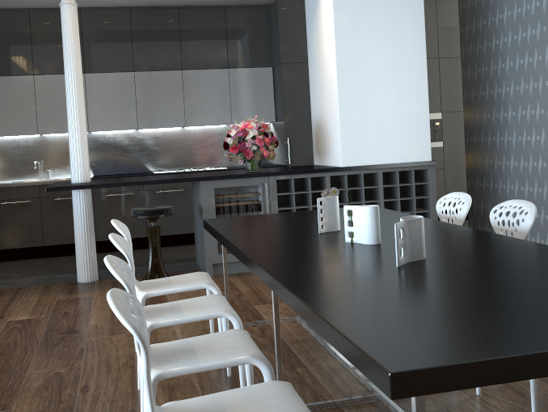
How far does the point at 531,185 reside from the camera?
22.8 feet

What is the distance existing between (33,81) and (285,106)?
310 centimetres

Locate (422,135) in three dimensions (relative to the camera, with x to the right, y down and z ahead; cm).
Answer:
(146, -69, 700)

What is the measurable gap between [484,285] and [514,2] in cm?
541

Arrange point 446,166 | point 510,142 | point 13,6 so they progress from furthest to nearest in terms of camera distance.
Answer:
point 446,166, point 13,6, point 510,142

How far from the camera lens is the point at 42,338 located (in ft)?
16.0

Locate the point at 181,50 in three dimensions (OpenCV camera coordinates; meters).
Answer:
(-1.18, -1.98, 9.06)

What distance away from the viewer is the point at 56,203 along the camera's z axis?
850cm

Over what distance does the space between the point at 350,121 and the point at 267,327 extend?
2707 mm

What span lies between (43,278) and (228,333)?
186 inches

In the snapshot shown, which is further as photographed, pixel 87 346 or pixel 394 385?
pixel 87 346

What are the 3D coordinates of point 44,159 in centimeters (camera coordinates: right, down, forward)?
(-293, -59, 917)

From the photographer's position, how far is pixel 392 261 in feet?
9.33

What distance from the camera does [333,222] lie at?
3.81 meters

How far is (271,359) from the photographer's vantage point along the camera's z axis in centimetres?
410

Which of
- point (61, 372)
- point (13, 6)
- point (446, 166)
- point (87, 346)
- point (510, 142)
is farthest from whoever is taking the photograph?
point (446, 166)

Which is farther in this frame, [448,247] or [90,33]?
[90,33]

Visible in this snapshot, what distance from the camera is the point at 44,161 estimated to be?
361 inches

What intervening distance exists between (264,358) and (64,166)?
717 cm

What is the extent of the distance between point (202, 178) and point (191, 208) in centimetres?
232

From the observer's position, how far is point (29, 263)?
8.22 meters

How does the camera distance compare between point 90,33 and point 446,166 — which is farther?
point 446,166

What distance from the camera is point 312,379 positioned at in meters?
3.73
